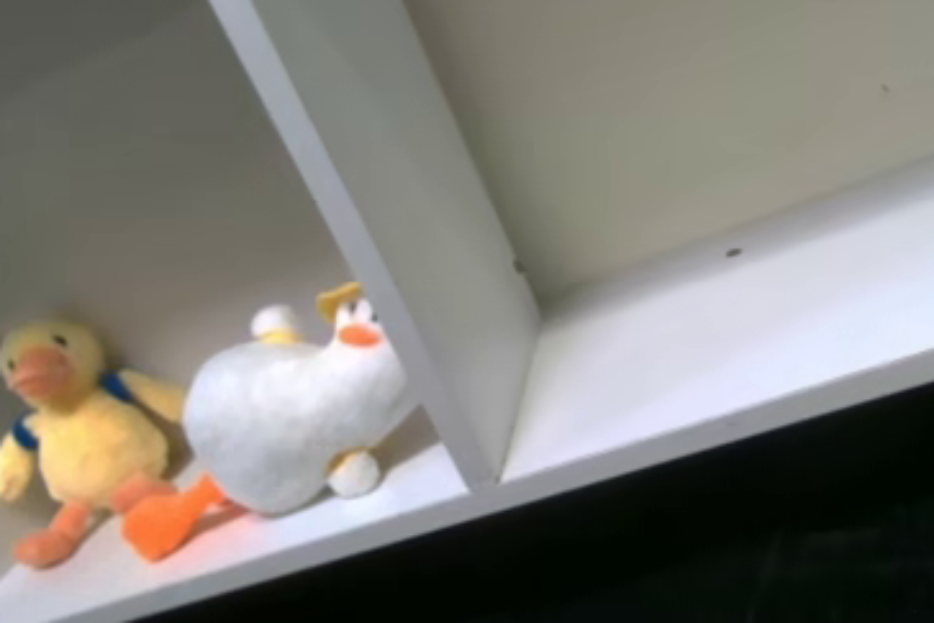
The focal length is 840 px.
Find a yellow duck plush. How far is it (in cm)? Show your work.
Position in the image: (96, 449)
Endpoints: (78, 545), (94, 333)
Apparent size = sqrt((94 - 78)^2 + (545 - 333)^2) = 213 px
Physical size: about 11.9 cm
Depth = focal length * physical size / apparent size = 840 * 11.9 / 213 = 46.9 cm
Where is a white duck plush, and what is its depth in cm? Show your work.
Position in the image: (296, 403)
Endpoints: (231, 349), (282, 510)
Apparent size = sqrt((282 - 231)^2 + (510 - 349)^2) = 169 px
Physical size: about 7.5 cm
Depth = focal length * physical size / apparent size = 840 * 7.5 / 169 = 37.3 cm
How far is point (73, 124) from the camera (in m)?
0.433
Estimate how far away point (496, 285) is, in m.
0.419
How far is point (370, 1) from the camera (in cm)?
36.8
